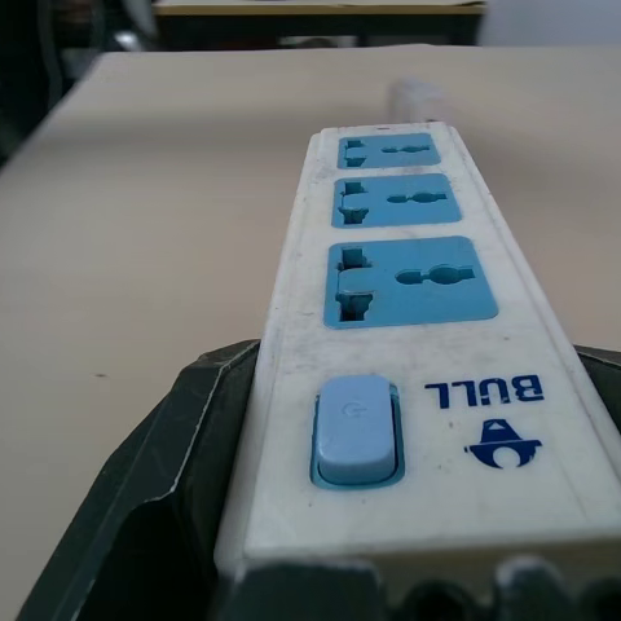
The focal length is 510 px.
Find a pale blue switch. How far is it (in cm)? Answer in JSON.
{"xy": [355, 419], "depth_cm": 6.9}
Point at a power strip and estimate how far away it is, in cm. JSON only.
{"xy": [428, 436], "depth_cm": 7.0}
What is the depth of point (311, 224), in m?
0.125
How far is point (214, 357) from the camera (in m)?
0.082
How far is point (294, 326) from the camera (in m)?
0.090
